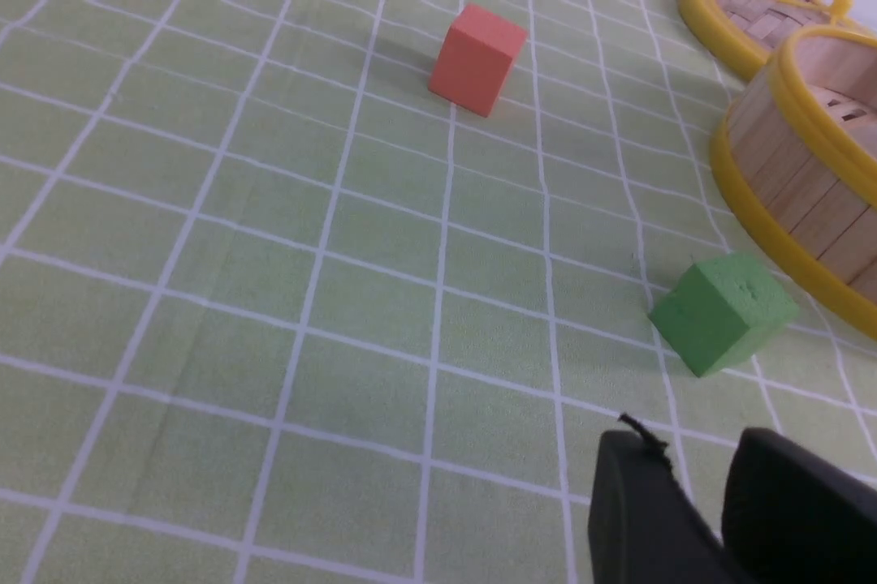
The green cube is approximately 4.9 centimeters in width.
